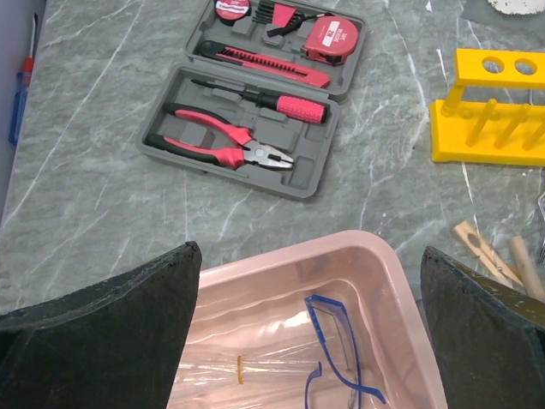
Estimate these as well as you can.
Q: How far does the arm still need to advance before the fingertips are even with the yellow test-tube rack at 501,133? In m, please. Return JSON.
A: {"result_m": 0.251}
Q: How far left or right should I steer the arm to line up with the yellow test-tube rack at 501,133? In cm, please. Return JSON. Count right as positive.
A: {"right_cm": 20.3}
